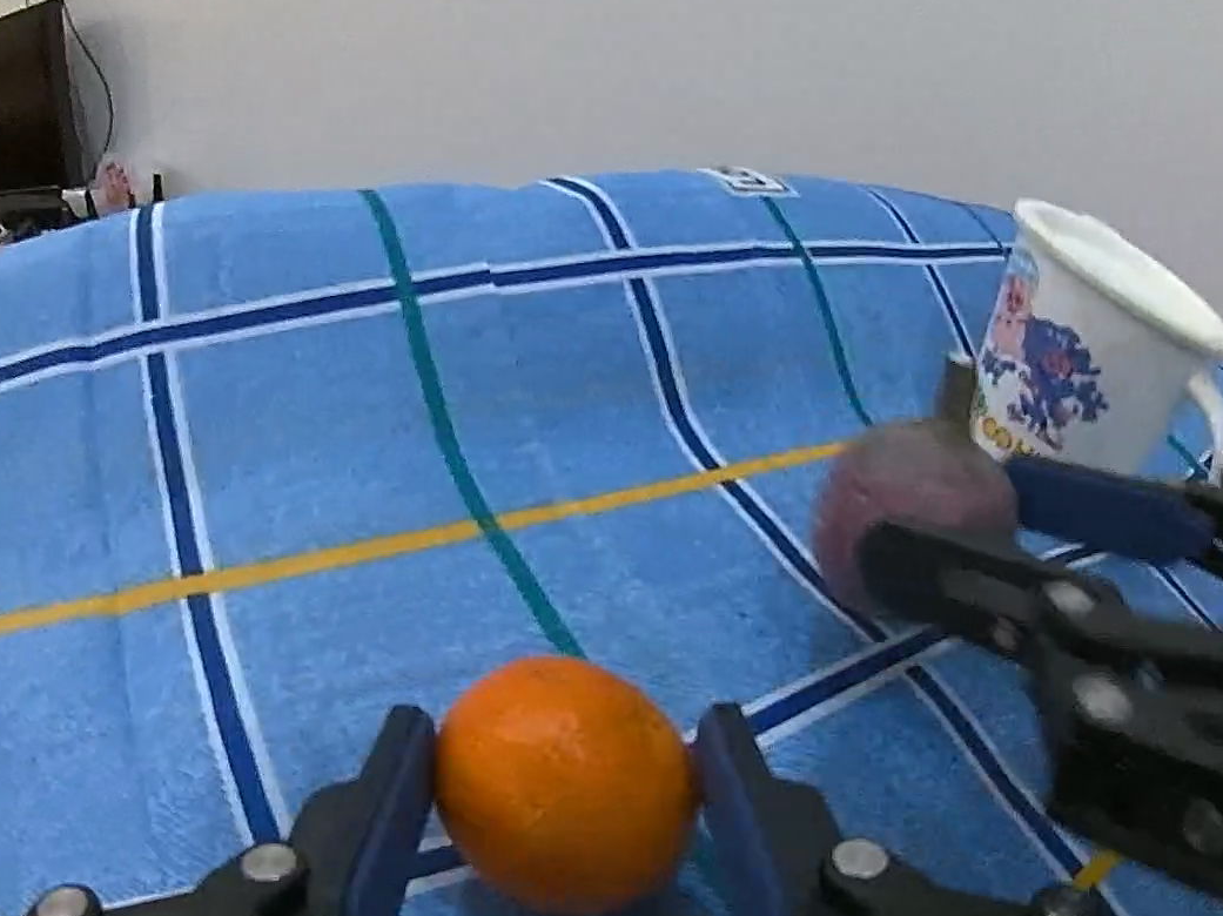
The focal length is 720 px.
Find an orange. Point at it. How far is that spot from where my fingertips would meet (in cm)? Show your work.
Where the fingertips would meet: at (563, 731), depth ~ 13.1 cm
Orange: at (563, 782), depth ~ 9.9 cm
Forward = object depth - fingertip depth = 9.9 - 13.1 = -3.2 cm
Right of the fingertips ~ 0.0 cm
Down from the fingertips ~ -0.1 cm
Straight-line distance = sqrt(forward**2 + right**2 + down**2) = sqrt((-3.2)**2 + 0.0**2 + (-0.1)**2) = 3.2 cm
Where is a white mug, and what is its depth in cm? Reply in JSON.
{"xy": [1083, 358], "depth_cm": 18.0}
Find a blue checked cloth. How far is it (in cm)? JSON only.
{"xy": [230, 470], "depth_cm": 17.4}
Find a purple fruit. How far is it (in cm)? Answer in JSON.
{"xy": [906, 504], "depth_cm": 14.4}
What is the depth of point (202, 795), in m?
0.125
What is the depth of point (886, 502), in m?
0.146
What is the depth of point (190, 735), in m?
0.132
